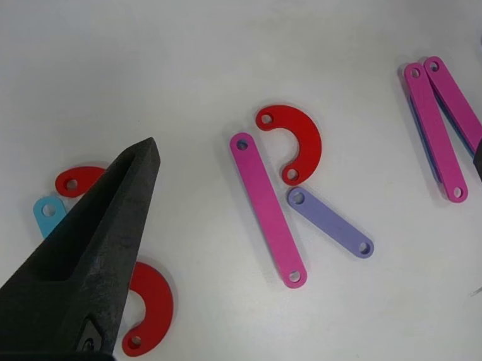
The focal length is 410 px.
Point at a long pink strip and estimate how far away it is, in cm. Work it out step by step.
Pixel: (422, 97)
Edges: (410, 64), (459, 202)
Size in pixels = √((459 - 410)² + (202 - 64)²) = 146 px
Physical size ≈ 12.9 cm
Depth = focal length × physical size / size in pixels = 410 × 12.9 / 146 = 36.2 cm
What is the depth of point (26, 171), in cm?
30.3
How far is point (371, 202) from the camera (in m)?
0.354
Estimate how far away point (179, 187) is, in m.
0.323
